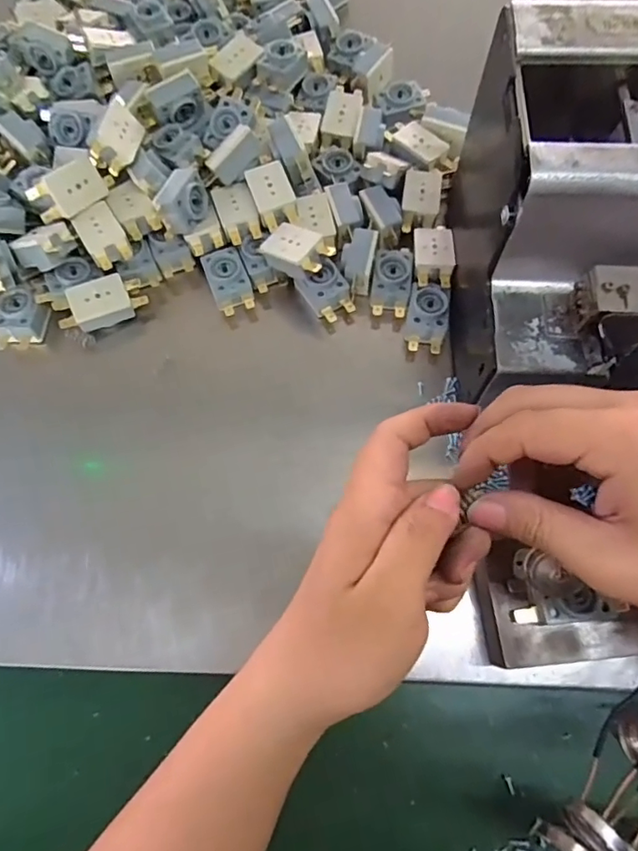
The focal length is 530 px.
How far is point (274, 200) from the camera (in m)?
0.36
